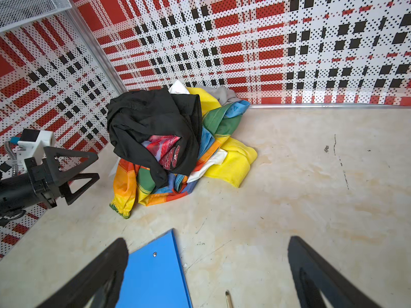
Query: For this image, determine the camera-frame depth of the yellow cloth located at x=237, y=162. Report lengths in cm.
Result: 40.2
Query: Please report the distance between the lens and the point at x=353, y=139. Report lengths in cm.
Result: 39.5
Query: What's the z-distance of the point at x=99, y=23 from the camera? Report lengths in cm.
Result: 60.5
